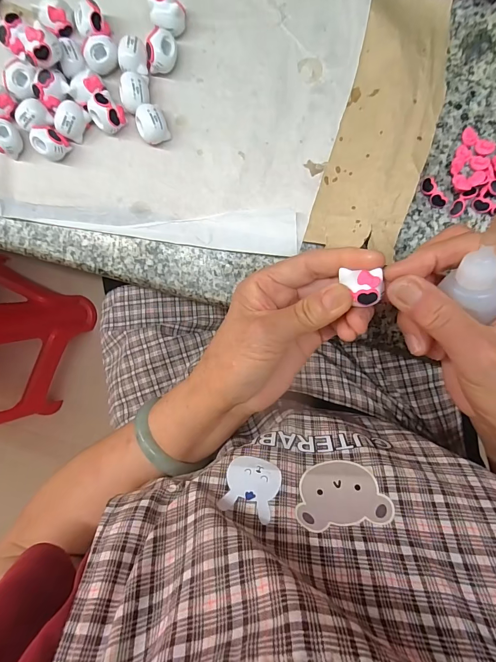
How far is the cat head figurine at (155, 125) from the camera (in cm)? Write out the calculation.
Endpoints: (143, 104), (158, 145)
Actual size ≈ 3.4 cm
Size in the image = sqrt((158 - 143)^2 + (145 - 104)^2) = 44 px
Focal length ≈ 330 px
Distance = focal length * actual size / size in the image = 330 * 3.4 / 44 = 25.5 cm
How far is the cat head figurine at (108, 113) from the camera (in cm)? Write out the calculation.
Endpoints: (90, 97), (121, 129)
Actual size ≈ 3.4 cm
Size in the image = sqrt((121 - 90)^2 + (129 - 97)^2) = 45 px
Distance = focal length * actual size / size in the image = 330 * 3.4 / 45 = 24.9 cm
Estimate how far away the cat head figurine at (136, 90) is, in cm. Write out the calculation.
Endpoints: (133, 71), (133, 114)
Actual size ≈ 3.2 cm
Size in the image = 114 - 71 = 43 px
Distance = focal length * actual size / size in the image = 330 * 3.2 / 43 = 24.6 cm
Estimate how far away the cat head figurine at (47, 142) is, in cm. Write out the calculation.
Endpoints: (31, 127), (65, 157)
Actual size ≈ 3.5 cm
Size in the image = sqrt((65 - 31)^2 + (157 - 127)^2) = 45 px
Distance = focal length * actual size / size in the image = 330 * 3.5 / 45 = 25.7 cm
